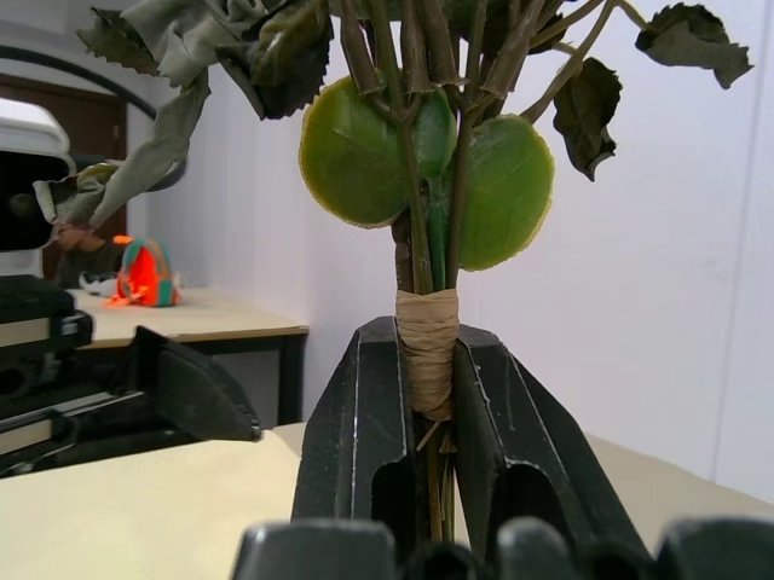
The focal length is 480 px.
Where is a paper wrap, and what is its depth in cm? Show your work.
Pixel: (427, 351)
Edge pixels: (426, 295), (429, 420)
Apparent size = sqrt((429 - 426)^2 + (420 - 295)^2) = 125 px
Real size: about 2.2 cm
Distance = focal length * real size / apparent size = 480 * 2.2 / 125 = 8.4 cm
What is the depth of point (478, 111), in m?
0.08
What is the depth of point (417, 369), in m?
0.08
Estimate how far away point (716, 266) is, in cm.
52.4
